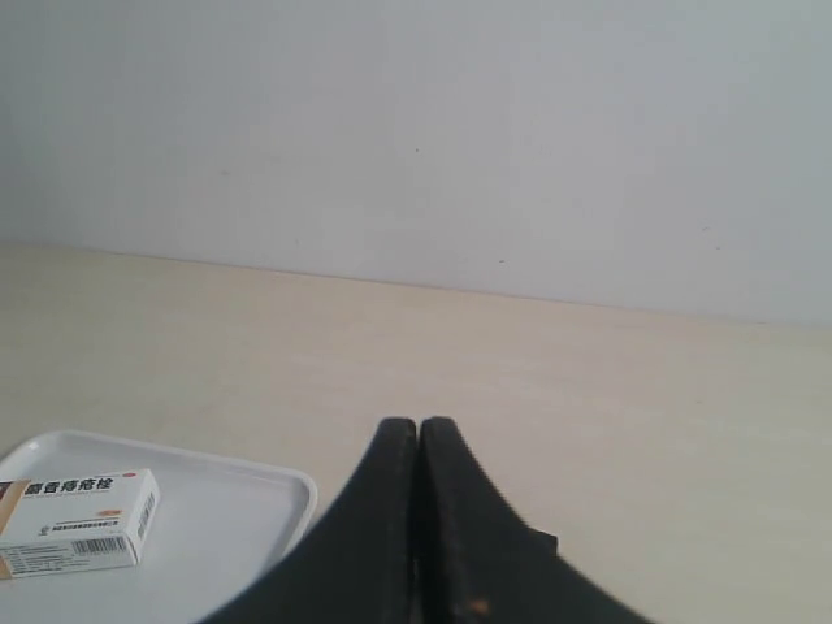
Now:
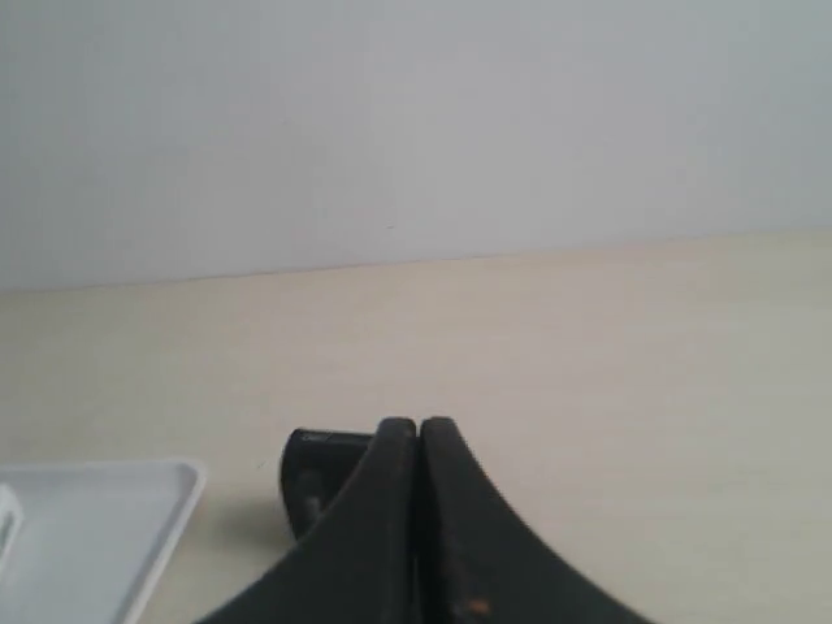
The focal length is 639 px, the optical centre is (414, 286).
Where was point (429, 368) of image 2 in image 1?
[530, 421]
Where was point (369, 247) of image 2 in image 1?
[483, 273]
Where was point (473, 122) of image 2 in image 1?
[612, 176]
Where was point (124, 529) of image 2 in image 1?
[244, 531]
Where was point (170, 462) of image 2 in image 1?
[288, 472]
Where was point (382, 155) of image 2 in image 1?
[513, 192]
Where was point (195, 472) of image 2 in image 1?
[309, 489]
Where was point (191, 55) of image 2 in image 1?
[349, 75]
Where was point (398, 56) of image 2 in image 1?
[548, 103]
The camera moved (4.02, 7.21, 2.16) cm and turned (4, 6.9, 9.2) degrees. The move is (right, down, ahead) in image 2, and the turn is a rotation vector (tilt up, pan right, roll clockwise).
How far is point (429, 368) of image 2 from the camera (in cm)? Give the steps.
Match in image 1: (530, 421)
Lens distortion: small
With the camera's turn undone = (530, 421) rotated by (-4, -6.9, -9.2) degrees = (477, 451)
Disparity in y = 451 - 368 = 83 px
Pixels from centre = 451 - 286 = 165 px
Depth = (focal length * move down - pixels from centre * move ahead) / disparity = (639 * 7.21 - 165 * 2.16) / 83 = (4607.19 - 356.4) / 83 = 4250.79 / 83 = 51.2 cm
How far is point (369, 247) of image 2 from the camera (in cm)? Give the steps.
Match in image 1: (483, 273)
Lens distortion: small
With the camera's turn undone = (483, 273) rotated by (-4, -6.9, -9.2) degrees = (407, 313)
Disparity in y = 313 - 247 = 66 px
Pixels from centre = 313 - 286 = 27 px
Depth = (focal length * move down - pixels from centre * move ahead) / disparity = (639 * 7.21 - 27 * 2.16) / 66 = (4607.19 - 58.32) / 66 = 4548.87 / 66 = 68.9 cm
